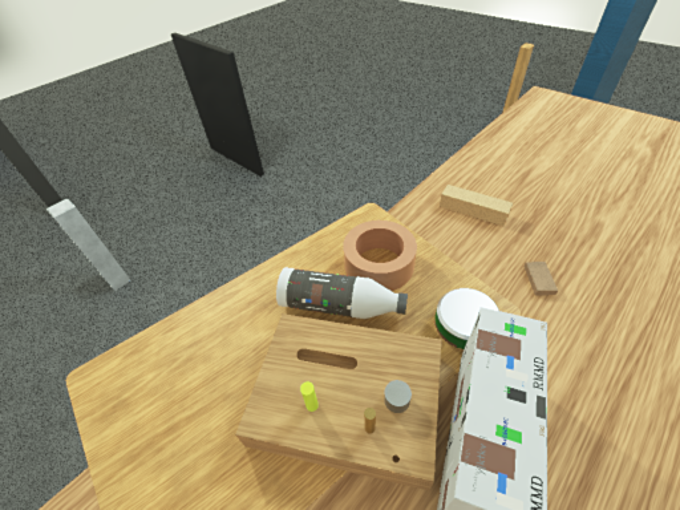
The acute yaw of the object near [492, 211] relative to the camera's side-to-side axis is 31 deg.
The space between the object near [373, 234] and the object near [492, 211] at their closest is 13.0 cm.
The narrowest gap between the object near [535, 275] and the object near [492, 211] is 9.4 cm.
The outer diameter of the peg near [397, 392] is 2.9 cm.
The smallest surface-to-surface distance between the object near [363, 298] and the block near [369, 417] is 2.5 cm.
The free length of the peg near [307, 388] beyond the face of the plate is 4.7 cm.
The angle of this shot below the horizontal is 47 deg.
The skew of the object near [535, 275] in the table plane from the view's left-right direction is 88 deg.
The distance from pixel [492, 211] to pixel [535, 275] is 14.1 cm.
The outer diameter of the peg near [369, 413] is 1.2 cm.
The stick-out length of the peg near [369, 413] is 4.4 cm.
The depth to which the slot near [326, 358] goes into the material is 1.6 cm.
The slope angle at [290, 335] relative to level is 0 deg.
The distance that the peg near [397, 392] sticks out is 2.1 cm.
